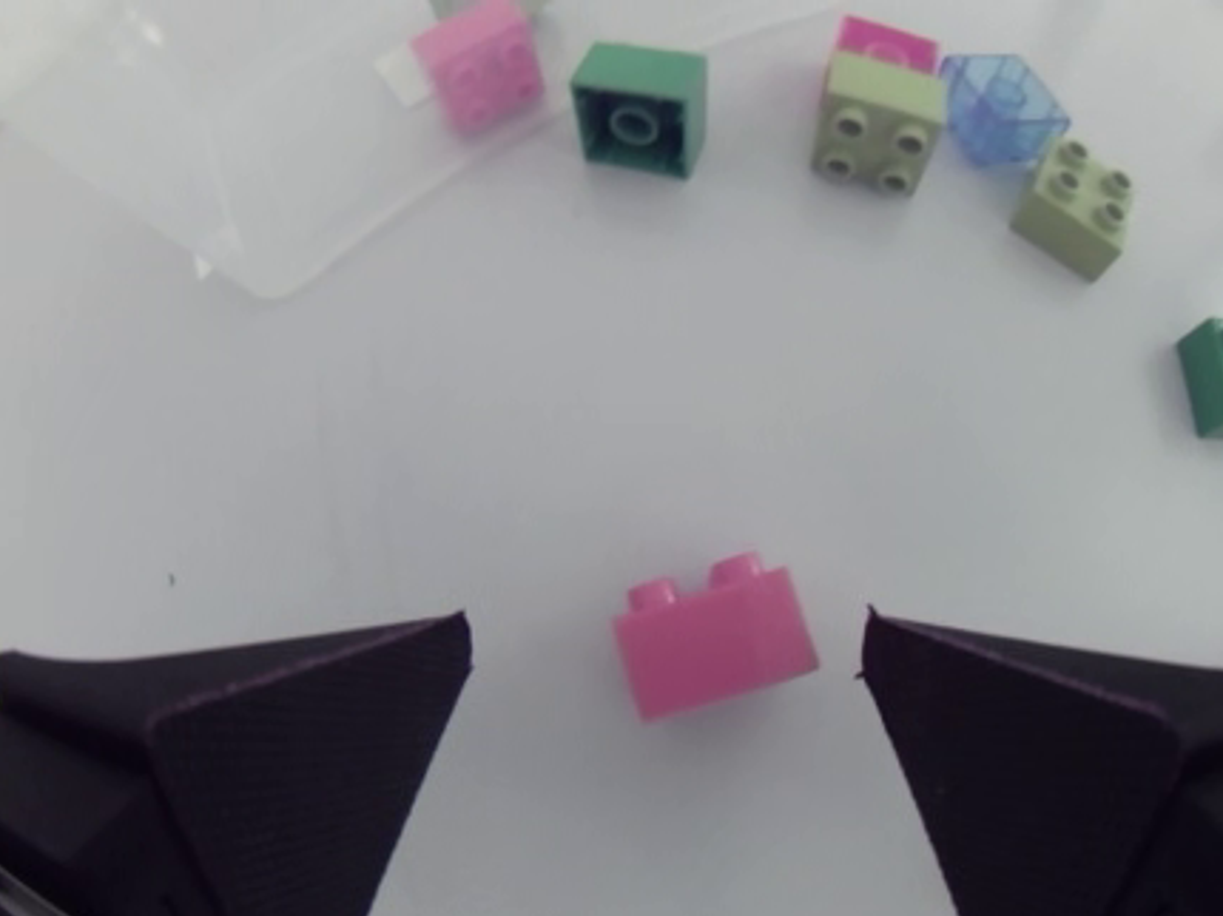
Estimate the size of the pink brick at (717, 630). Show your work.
Physical span ~ 3.2 cm
Edges: (620, 660), (800, 606)
Span in the image = sqrt((800 - 620)**2 + (660 - 606)**2) = 188 px
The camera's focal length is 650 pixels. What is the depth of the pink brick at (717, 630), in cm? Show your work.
Depth = focal length * physical span / span in the image = 650 * 3.2 / 188 = 11.1 cm
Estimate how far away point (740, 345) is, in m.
0.153
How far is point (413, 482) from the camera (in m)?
0.147
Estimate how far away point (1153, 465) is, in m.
0.141
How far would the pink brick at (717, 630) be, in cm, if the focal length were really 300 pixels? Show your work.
Depth = focal length * physical span / span in the image = 300 * 3.2 / 188 = 5.1 cm
